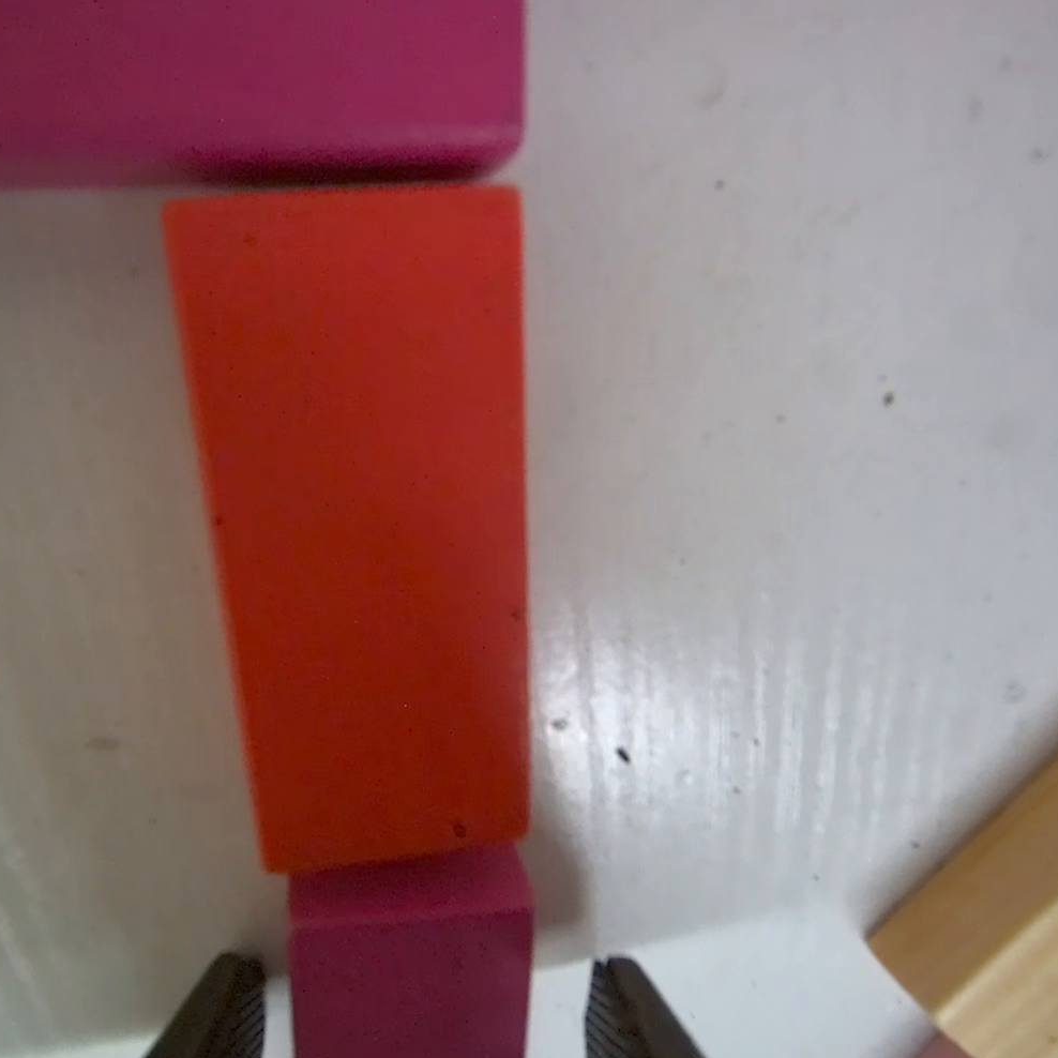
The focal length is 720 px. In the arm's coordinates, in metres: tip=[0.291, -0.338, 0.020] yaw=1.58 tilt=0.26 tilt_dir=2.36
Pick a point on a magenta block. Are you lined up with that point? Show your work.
Magenta block: at (411, 1016)
Going straight down, the gripper lands at: (428, 991)
Offset right in the picture ≈ -0.004 m
Offset up in the picture ≈ 0.008 m, ignoring height (the point only appears below the landing spot because of the viewpoint)
Picture right, in the arm's axes = (cos(yaw), sin(yaw)) = (cos(1.58), sin(1.58)) = (-0.009, 1.000)
Picture up, in the arm's axes = (-sin(yaw), cos(yaw)) = (-1.000, -0.009)
Move = offset right × picture right + offset up × picture up = -0.004 × (-0.009, 1.000) + 0.008 × (-1.000, -0.009) = (-0.008, -0.004) m
Target = tip + move = (0.291, -0.338) + (-0.008, -0.004) = (0.283, -0.342) m
Length of the move = √((-0.008)² + (-0.004)²) = 0.009 m
Lined up (within 0.02 m)? 0.009 < 0.02, so yes
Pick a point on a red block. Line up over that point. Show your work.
Red block: at (360, 527)
Going straight down, the gripper lands at: (428, 991)
Offset right in the picture ≈ -0.007 m
Offset up in the picture ≈ 0.061 m
Picture right, in the arm's axes = (cos(yaw), sin(yaw)) = (cos(1.58), sin(1.58)) = (-0.009, 1.000)
Picture up, in the arm's axes = (-sin(yaw), cos(yaw)) = (-1.000, -0.009)
Move = offset right × picture right + offset up × picture up = -0.007 × (-0.009, 1.000) + 0.061 × (-1.000, -0.009) = (-0.061, -0.008) m
Target = tip + move = (0.291, -0.338) + (-0.061, -0.008) = (0.230, -0.346) m
Length of the move = √((-0.061)² + (-0.008)²) = 0.062 m
Lined up before moving (within 0.02 m)? 0.062 ≥ 0.02, so no
